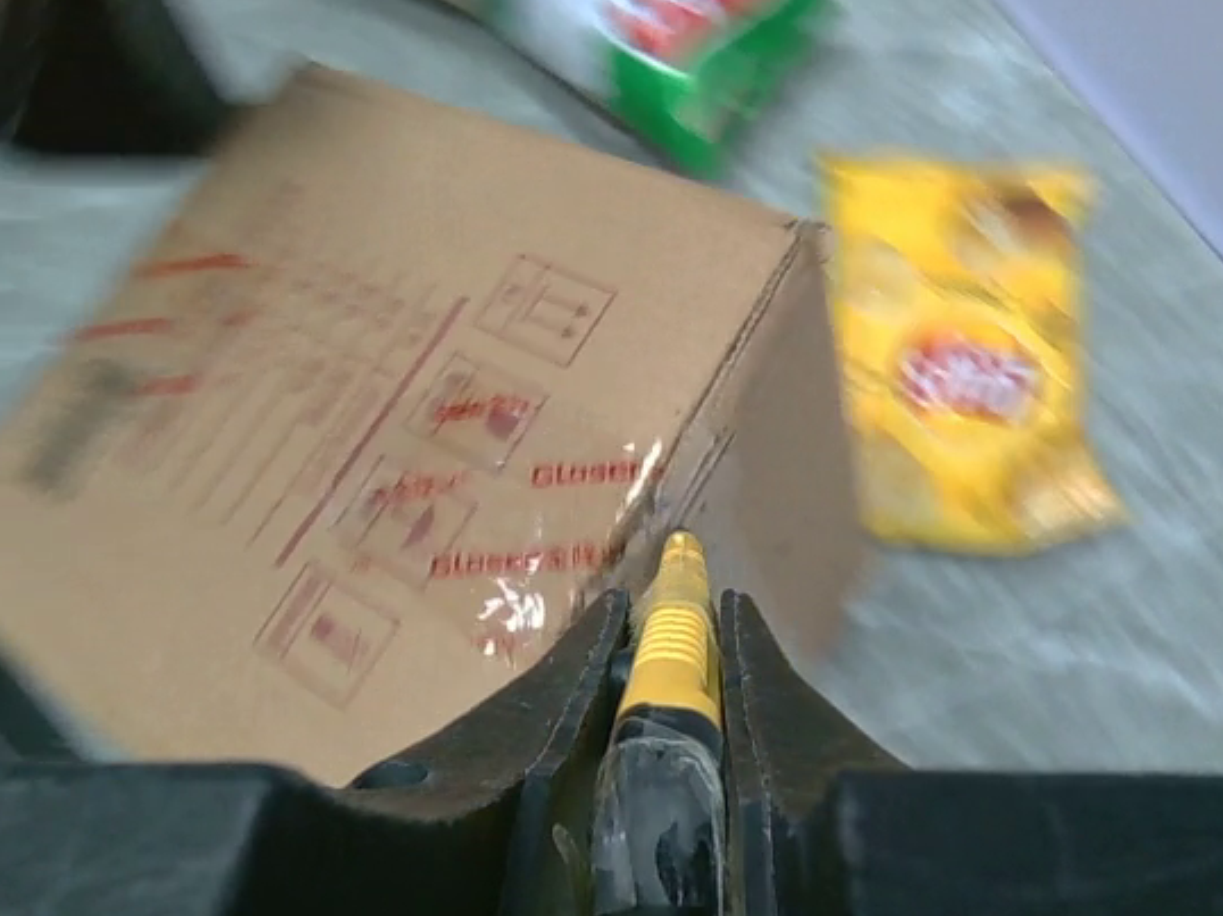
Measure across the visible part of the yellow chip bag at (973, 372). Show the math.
Real size: about 23.7 cm
Endpoints: (952, 166), (993, 552)
Size in pixels = sqrt((993 - 952)^2 + (552 - 166)^2) = 388 px
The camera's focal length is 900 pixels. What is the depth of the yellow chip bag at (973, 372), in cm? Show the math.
Distance from the camera = focal length * real size / size in pixels = 900 * 23.7 / 388 = 55.0 cm
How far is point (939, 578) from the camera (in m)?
0.526
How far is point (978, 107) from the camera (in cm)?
58.4
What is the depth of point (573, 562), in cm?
18.9
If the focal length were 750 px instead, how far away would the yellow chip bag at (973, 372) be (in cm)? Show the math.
Distance from the camera = focal length * real size / size in pixels = 750 * 23.7 / 388 = 45.8 cm
